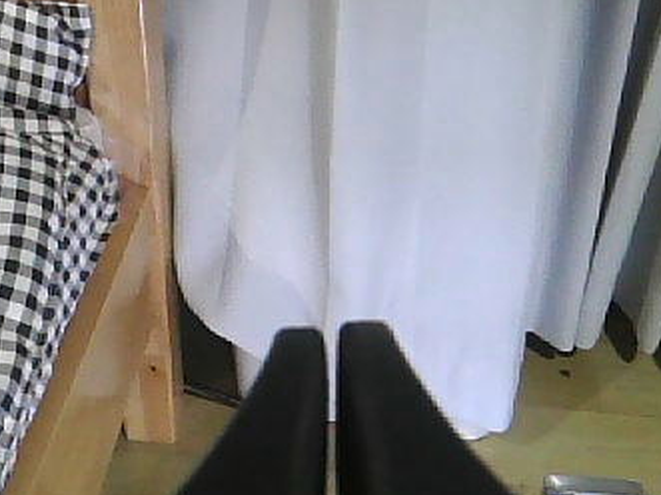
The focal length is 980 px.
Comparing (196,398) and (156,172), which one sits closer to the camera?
(156,172)

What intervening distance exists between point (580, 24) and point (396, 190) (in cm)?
25.7

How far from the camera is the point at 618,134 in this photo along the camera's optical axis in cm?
119.5

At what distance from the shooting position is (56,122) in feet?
2.909

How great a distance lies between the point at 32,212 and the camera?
76.7cm

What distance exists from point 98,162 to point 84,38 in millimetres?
116

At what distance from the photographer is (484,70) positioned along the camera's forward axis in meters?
1.000

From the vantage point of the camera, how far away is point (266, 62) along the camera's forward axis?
3.354ft

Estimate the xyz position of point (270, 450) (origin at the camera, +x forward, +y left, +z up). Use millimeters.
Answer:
(90, 5, -18)

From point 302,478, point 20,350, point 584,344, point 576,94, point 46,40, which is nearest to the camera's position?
point 302,478

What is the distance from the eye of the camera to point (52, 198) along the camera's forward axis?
78.4cm

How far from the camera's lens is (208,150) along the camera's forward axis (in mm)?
1068

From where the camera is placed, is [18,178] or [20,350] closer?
[20,350]

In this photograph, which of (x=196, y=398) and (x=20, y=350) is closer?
(x=20, y=350)

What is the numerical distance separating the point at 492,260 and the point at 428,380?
18.3cm

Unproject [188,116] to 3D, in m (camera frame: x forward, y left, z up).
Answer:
(1.048, 0.151, 0.139)

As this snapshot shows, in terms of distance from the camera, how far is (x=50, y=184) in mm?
792

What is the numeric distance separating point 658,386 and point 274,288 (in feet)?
2.017

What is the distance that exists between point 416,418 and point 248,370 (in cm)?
118.2

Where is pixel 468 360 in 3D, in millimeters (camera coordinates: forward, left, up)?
(1198, -164, -133)

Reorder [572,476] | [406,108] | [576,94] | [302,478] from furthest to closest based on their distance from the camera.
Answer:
1. [572,476]
2. [576,94]
3. [406,108]
4. [302,478]

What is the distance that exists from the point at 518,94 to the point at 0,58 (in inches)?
19.96

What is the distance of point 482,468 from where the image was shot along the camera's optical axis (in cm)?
8.9
